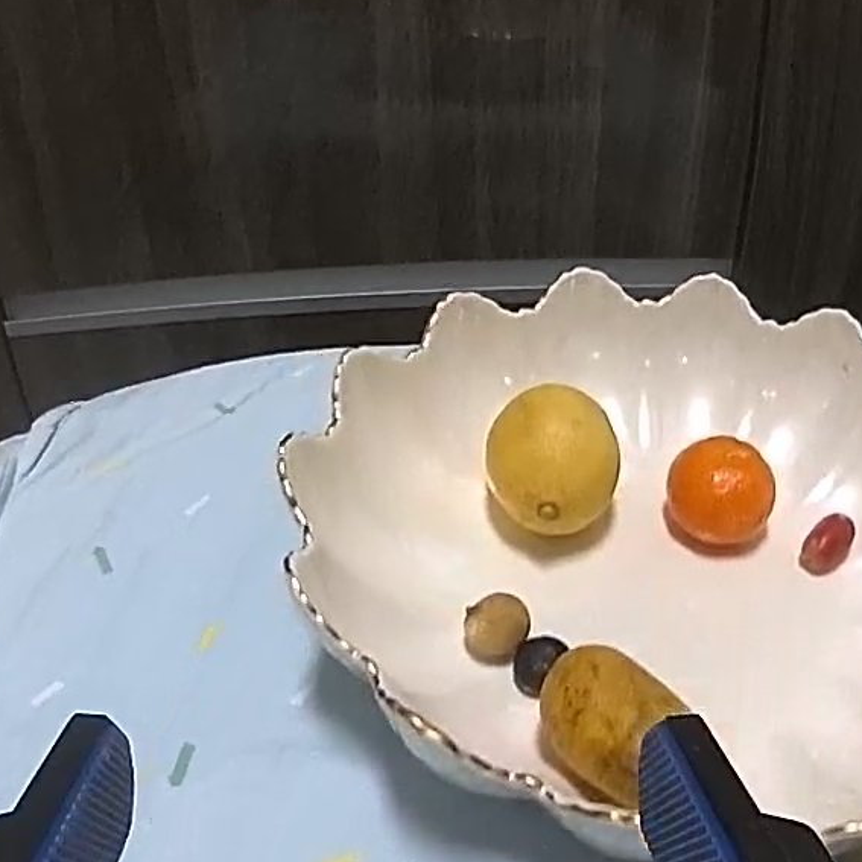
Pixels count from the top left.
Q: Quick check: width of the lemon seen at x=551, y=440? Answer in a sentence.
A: The true width of the lemon seen at x=551, y=440 is 0.051 meters.
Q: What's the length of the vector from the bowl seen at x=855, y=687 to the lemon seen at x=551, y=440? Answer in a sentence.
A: Between the bowl seen at x=855, y=687 and the lemon seen at x=551, y=440, the distance is 0.147 meters.
